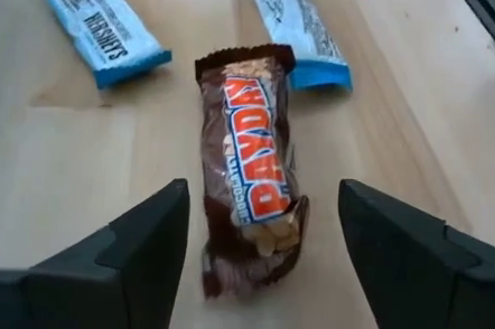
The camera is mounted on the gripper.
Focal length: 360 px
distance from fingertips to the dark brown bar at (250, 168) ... 10 mm.
